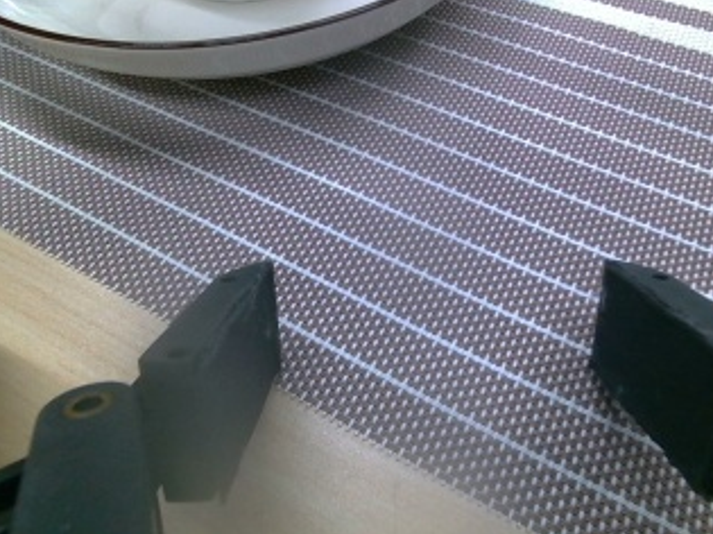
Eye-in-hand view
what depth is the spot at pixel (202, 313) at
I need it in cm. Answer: 6.8 cm.
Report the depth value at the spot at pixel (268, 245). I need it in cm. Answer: 12.4 cm.
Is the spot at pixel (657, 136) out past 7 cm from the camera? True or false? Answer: True.
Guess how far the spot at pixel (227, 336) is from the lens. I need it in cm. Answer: 6.5 cm.
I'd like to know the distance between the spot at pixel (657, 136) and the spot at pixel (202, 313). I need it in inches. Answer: 5.1 in.
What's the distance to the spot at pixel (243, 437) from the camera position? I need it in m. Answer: 0.072 m.
